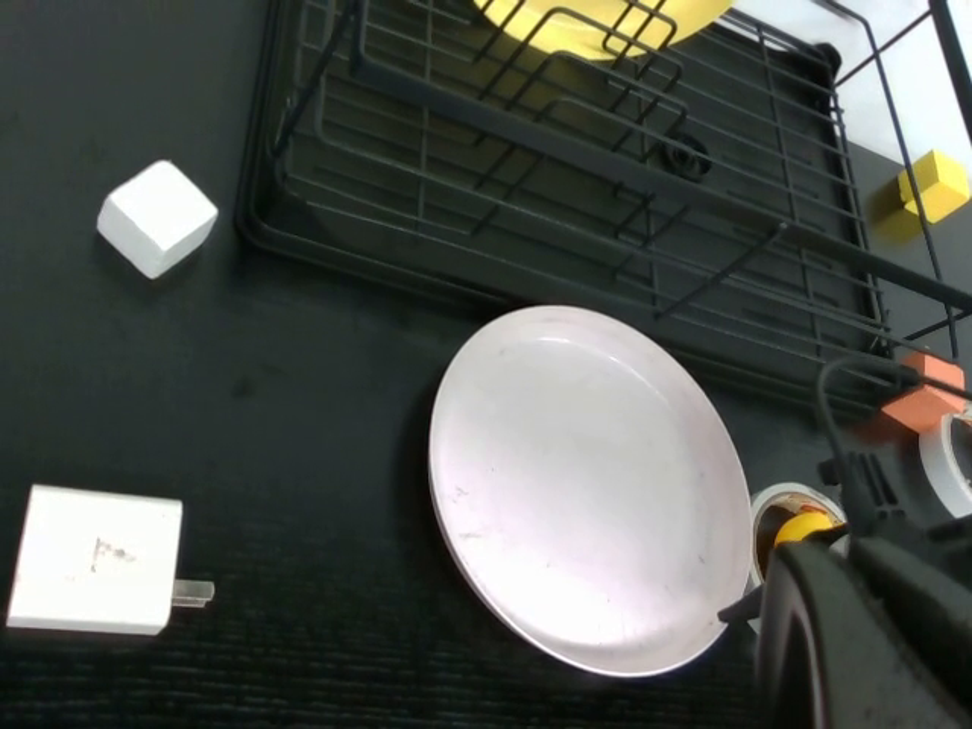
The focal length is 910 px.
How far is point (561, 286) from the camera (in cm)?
52.7
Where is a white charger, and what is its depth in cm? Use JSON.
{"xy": [96, 561], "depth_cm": 33.9}
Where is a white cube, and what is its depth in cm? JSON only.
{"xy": [157, 217], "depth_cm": 41.3}
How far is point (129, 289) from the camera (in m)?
0.423
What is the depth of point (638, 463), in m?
0.510
